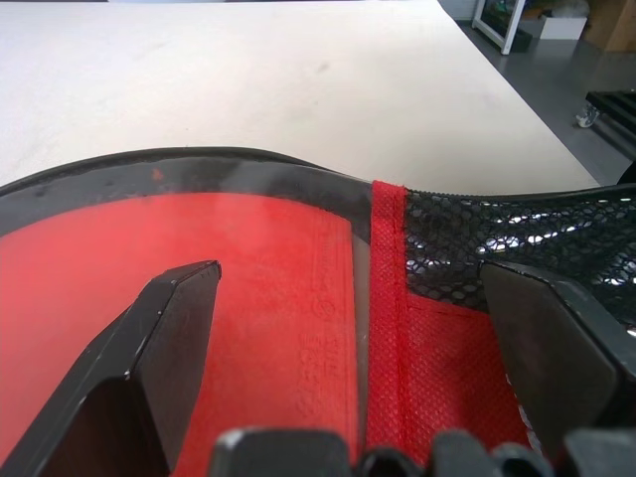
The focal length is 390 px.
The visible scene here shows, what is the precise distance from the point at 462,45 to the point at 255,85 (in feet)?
0.686

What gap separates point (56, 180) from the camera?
159 millimetres

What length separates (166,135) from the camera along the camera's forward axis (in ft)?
0.806

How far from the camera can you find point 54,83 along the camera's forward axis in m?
0.316

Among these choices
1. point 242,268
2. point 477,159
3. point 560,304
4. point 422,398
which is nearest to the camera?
point 560,304

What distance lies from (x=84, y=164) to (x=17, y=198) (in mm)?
28

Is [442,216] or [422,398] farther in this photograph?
[442,216]

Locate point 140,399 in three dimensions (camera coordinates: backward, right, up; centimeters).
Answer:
(-6.0, -2.7, -2.5)

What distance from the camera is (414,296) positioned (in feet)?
0.389

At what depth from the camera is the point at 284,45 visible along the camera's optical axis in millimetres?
374

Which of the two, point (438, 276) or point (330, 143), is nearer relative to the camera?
point (438, 276)

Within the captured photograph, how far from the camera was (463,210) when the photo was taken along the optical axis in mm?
142

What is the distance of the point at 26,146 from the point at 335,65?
233 mm

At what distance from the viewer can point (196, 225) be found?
149 mm

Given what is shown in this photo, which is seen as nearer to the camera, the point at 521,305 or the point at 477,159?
the point at 521,305

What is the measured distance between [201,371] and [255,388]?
24 mm

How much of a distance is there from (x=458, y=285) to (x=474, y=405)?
0.034 meters

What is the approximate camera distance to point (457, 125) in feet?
0.805

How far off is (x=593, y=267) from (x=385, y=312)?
6.5cm

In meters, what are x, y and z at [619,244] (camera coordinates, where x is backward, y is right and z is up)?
(-0.119, 0.092, -0.001)

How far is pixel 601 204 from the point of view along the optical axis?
12.9 centimetres

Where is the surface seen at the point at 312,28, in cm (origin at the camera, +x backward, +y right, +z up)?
(-41.3, -0.5, 22.6)

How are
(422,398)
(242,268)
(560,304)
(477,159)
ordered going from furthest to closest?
1. (477,159)
2. (242,268)
3. (422,398)
4. (560,304)
